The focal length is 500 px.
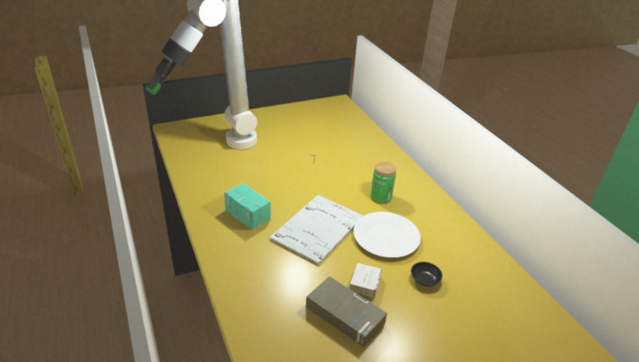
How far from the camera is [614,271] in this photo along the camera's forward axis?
3.863 feet

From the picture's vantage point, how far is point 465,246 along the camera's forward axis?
57.64 inches

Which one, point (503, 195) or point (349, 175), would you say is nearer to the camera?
point (503, 195)

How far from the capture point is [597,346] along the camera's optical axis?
1.205 metres

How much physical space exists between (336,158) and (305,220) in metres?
0.370

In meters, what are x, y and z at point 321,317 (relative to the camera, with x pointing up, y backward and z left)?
(-0.331, -1.227, -0.005)

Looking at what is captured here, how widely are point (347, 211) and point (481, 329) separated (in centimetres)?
51.7

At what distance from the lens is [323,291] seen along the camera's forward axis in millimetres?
1246

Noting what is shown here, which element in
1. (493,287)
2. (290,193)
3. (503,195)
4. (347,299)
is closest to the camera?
(347,299)

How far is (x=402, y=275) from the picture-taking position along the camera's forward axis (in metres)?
1.357

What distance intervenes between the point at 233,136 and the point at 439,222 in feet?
2.568

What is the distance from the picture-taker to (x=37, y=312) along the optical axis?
2.196 m

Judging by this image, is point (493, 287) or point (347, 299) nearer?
point (347, 299)

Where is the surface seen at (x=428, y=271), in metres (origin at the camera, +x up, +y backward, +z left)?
(-0.244, -1.367, -0.295)

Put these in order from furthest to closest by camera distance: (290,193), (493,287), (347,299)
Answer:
(290,193) → (493,287) → (347,299)

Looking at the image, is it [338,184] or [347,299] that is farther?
[338,184]

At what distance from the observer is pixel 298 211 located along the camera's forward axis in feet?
5.087

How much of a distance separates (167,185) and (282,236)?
855 millimetres

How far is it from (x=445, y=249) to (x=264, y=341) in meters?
0.592

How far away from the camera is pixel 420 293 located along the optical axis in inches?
51.54

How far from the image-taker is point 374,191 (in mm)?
1585

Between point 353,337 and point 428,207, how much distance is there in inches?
22.56

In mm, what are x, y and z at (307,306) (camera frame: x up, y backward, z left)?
(-311, -1248, 31)
